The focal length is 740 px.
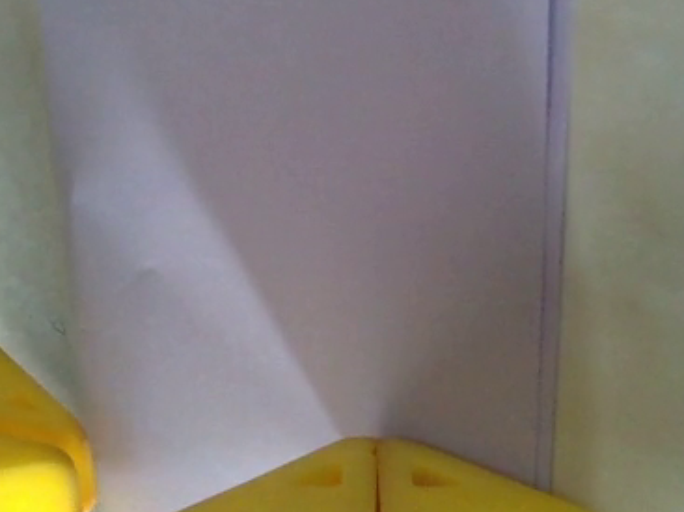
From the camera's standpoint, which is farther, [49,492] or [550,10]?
[49,492]

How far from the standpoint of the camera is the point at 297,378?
105mm

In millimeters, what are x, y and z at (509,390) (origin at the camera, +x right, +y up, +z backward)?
(18, -14, -78)

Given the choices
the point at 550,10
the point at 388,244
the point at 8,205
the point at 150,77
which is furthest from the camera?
the point at 8,205

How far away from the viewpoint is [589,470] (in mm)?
74

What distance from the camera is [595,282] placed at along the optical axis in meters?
0.07

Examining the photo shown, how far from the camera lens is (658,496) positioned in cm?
6.9

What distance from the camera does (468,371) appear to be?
82 millimetres

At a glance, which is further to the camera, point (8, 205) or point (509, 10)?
point (8, 205)

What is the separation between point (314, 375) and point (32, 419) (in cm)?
5.3

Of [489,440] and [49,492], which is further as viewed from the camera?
[49,492]

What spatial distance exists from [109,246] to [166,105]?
0.04 m

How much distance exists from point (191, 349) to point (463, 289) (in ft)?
0.20

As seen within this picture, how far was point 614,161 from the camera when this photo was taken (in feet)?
0.21

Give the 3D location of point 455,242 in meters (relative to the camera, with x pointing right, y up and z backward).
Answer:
(0.012, 0.001, -0.078)

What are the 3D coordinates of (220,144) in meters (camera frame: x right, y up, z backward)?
(-0.017, 0.016, -0.103)

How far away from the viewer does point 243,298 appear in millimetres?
109

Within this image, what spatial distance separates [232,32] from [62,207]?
0.231ft

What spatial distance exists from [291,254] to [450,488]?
3.6 centimetres

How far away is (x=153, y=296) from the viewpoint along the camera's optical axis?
0.13 meters

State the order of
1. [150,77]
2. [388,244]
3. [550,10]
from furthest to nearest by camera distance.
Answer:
[150,77] → [388,244] → [550,10]

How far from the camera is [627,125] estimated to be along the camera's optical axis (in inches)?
2.40

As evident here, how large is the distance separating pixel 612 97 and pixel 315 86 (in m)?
0.04
